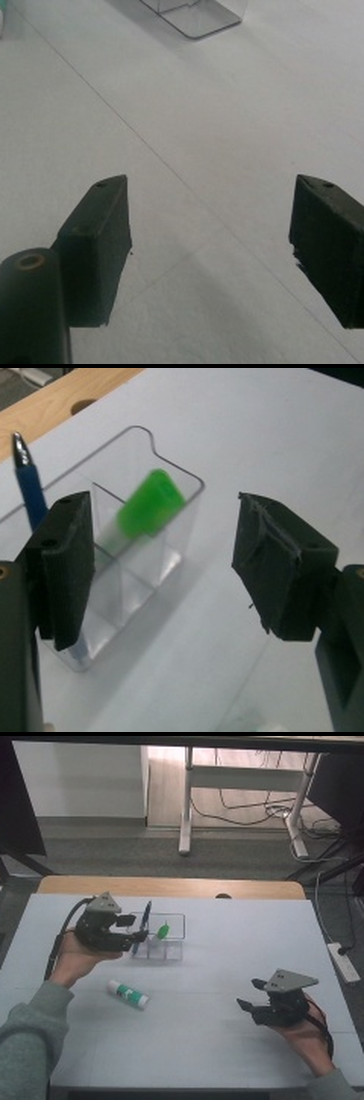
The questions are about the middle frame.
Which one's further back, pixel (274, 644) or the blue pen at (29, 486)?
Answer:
Pixel (274, 644).
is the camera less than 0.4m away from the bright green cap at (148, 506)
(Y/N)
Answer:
Y.
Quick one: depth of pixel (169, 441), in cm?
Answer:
36.3cm.
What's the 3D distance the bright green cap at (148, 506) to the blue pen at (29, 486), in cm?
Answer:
6.0cm.
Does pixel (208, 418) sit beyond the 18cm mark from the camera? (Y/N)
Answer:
Y.
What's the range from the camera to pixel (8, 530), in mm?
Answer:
161mm.
